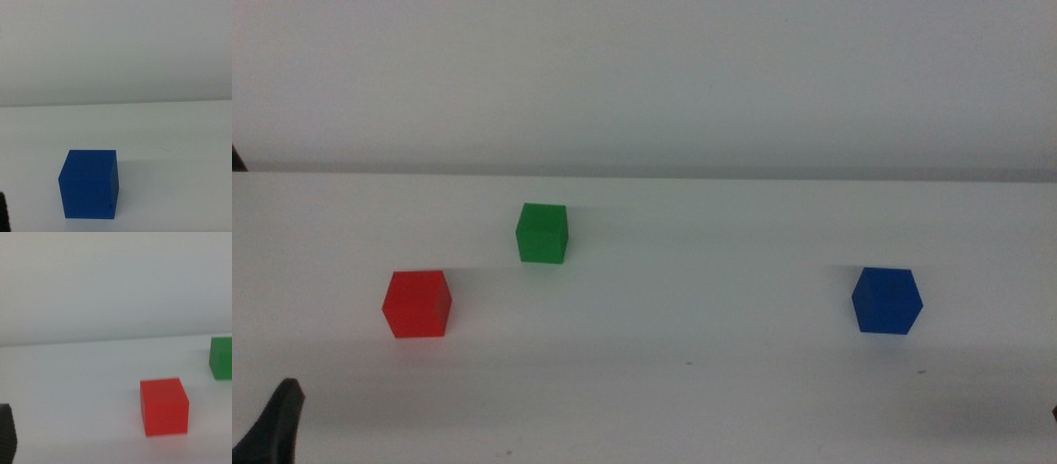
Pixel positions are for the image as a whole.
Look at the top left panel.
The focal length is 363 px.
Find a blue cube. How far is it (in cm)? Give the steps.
Pixel: (89, 184)
Edge pixels: (88, 150), (88, 218)
Span in the image = 218 - 150 = 68 px
Actual span ≈ 6.8 cm
Distance from the camera = focal length · actual span / span in the image = 363 · 6.8 / 68 = 36.3 cm
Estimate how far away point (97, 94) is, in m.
0.660
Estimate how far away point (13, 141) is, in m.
0.497
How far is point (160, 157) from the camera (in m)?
0.450
